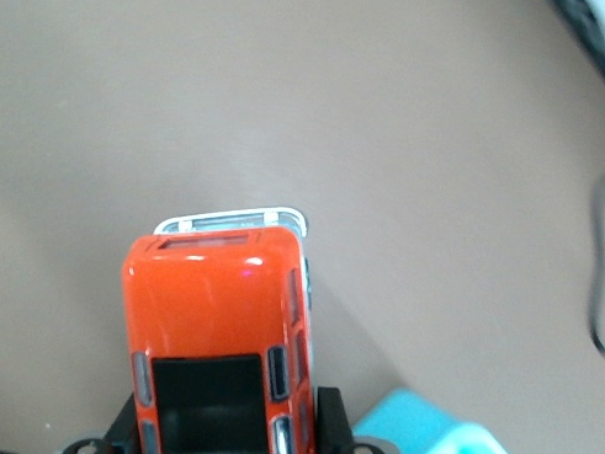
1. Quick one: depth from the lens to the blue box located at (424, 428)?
~26.3 cm.
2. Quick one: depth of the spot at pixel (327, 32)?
~33.0 cm.
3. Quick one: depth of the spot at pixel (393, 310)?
~33.2 cm.
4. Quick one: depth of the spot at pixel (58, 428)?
~30.0 cm.
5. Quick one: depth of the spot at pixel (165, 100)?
~31.4 cm.
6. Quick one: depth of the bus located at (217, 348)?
~10.9 cm.
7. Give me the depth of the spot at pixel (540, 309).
~34.7 cm.
